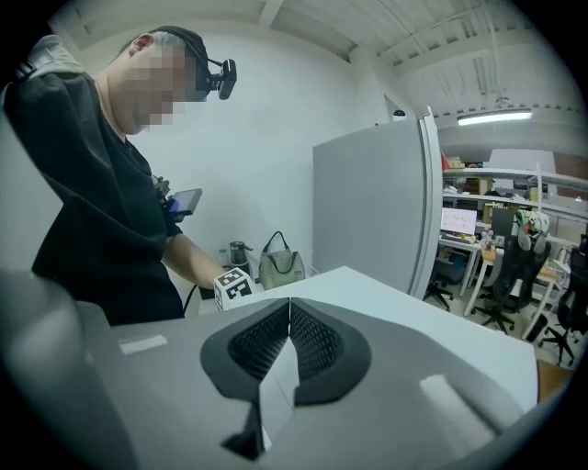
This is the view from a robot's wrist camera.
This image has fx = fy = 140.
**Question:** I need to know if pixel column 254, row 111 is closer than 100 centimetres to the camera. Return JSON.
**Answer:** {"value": true}

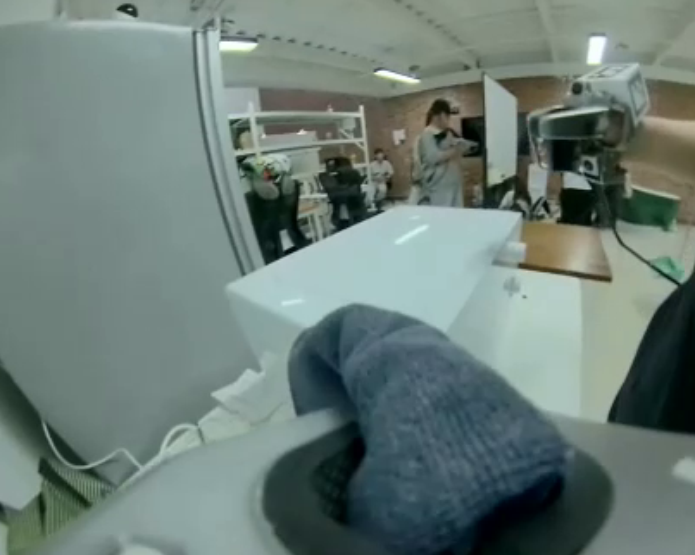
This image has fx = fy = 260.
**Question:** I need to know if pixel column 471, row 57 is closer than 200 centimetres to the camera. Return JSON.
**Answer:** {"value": false}

